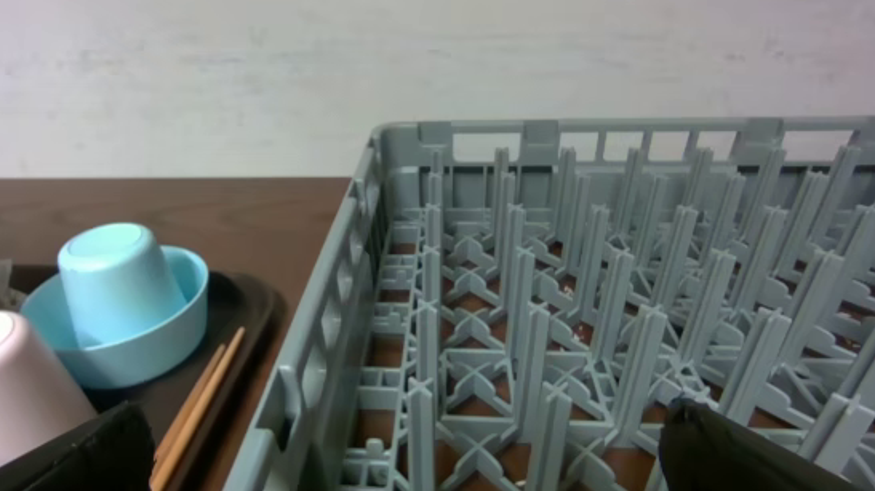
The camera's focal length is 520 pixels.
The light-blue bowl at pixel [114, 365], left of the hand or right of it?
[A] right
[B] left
[B] left

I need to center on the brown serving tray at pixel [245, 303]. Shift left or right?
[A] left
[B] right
[A] left

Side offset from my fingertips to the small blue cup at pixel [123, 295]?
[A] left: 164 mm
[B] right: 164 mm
[A] left: 164 mm

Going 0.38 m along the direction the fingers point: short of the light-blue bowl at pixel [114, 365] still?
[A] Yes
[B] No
[B] No

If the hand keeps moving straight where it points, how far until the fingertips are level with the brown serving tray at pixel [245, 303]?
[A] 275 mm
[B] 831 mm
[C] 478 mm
[A] 275 mm

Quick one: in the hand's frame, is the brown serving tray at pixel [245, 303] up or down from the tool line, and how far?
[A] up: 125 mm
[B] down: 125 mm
[B] down: 125 mm

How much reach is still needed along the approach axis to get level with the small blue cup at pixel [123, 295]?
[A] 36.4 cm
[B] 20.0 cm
[B] 20.0 cm

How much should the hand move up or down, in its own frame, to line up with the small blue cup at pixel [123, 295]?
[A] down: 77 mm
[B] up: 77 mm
[A] down: 77 mm

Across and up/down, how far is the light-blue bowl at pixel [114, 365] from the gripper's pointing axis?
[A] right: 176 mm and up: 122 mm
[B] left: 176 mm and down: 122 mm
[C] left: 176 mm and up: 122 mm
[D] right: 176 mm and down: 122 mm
[B] left: 176 mm and down: 122 mm

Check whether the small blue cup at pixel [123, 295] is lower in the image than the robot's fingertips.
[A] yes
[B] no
[B] no

